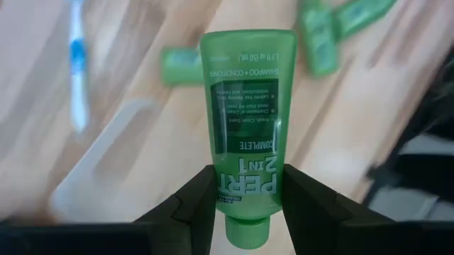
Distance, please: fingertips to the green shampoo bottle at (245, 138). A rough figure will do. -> ~3 centimetres
